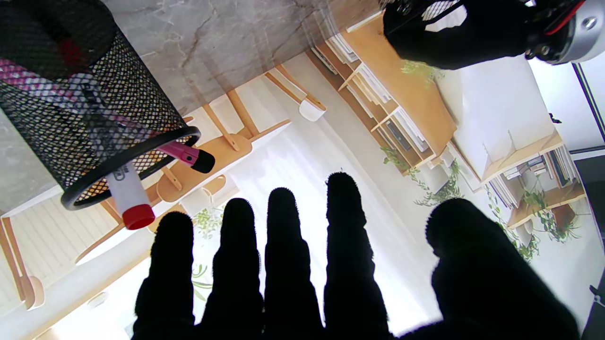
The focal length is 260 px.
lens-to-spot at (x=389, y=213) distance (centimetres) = 50.4
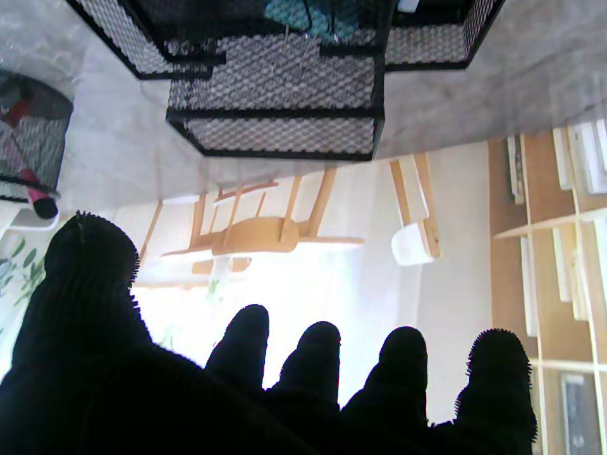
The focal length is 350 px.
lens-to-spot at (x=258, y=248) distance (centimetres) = 48.4
